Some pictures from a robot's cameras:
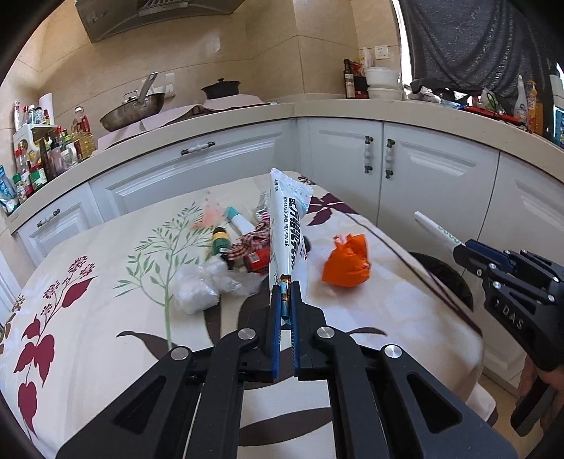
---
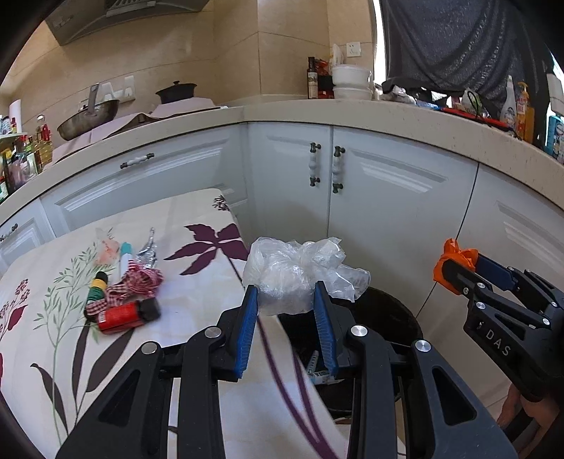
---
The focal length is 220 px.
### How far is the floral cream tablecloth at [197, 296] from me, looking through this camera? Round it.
19 centimeters

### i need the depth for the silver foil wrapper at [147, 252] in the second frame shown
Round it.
24 centimeters

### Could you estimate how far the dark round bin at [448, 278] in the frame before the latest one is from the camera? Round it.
40 centimeters

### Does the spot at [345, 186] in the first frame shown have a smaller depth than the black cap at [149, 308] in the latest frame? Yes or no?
No

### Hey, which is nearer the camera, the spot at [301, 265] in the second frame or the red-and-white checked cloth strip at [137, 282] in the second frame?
The spot at [301, 265] in the second frame

